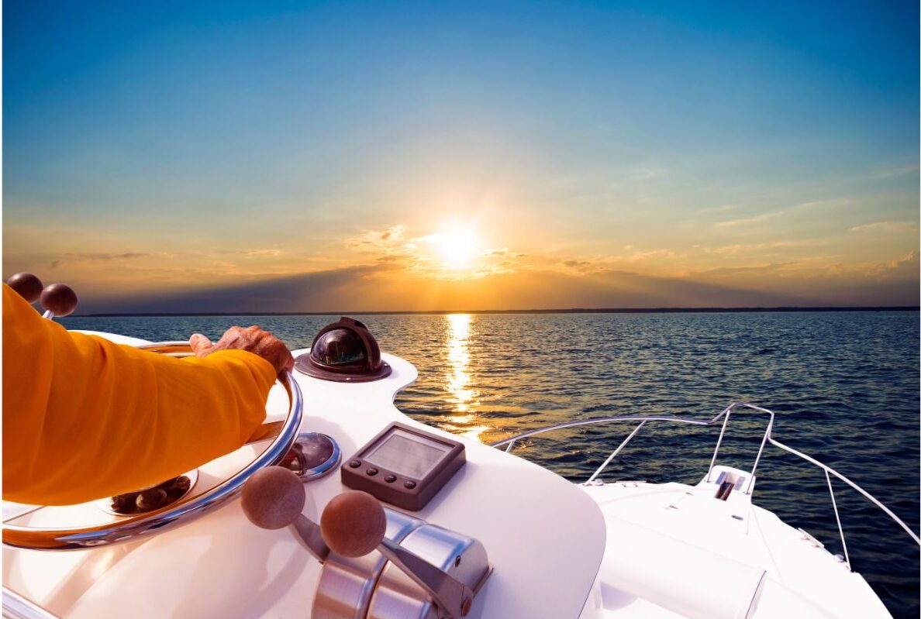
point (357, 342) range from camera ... 194 centimeters.
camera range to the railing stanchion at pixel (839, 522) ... 295 centimeters.
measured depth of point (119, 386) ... 84 centimeters.
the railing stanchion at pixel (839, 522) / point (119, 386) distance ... 348 centimeters.
